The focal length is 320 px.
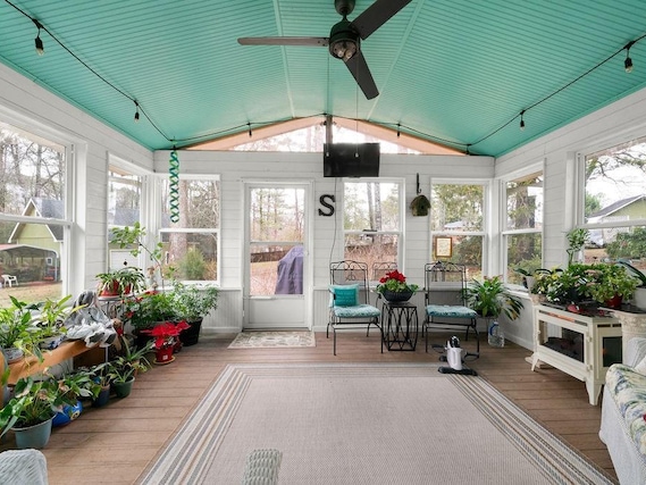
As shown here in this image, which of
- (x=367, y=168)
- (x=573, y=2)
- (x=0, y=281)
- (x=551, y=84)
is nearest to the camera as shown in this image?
(x=573, y=2)

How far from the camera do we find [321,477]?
1.63 m

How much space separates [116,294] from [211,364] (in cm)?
110

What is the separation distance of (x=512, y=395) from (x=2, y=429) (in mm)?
3464

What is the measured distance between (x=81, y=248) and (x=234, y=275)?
1.74 m

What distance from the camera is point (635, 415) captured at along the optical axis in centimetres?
141

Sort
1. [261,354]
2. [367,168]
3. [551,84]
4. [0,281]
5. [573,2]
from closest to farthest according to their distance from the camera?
[573,2] → [0,281] → [551,84] → [261,354] → [367,168]

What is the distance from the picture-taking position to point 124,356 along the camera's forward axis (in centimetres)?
303

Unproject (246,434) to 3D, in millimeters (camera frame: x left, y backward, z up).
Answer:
(477, -2000, -1205)

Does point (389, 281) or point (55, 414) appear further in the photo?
point (389, 281)

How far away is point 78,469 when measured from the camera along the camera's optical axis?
5.62ft

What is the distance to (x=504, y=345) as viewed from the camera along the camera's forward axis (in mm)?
3774

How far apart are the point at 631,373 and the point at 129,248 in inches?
173

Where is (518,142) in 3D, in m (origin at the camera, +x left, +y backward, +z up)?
(-2.38, -3.86, 1.22)

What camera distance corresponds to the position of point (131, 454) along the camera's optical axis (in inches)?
72.2

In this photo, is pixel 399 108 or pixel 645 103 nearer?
pixel 645 103

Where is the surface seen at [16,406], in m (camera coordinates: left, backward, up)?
(1.70, -1.77, -0.91)

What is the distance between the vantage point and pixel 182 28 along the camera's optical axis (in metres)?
2.25

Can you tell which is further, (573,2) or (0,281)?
(0,281)

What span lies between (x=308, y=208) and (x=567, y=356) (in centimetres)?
317

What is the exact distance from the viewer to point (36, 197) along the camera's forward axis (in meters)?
2.63

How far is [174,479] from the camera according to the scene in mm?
1634

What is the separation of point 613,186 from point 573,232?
49 cm
